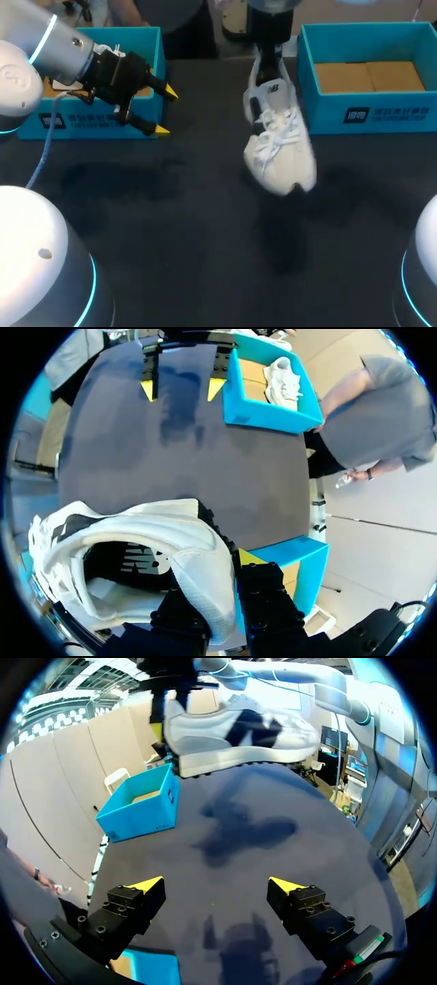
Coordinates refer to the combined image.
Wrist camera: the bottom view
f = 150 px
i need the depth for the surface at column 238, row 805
Close to 21.2 in.
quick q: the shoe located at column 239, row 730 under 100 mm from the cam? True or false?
False.
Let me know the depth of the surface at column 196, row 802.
23.8 in.
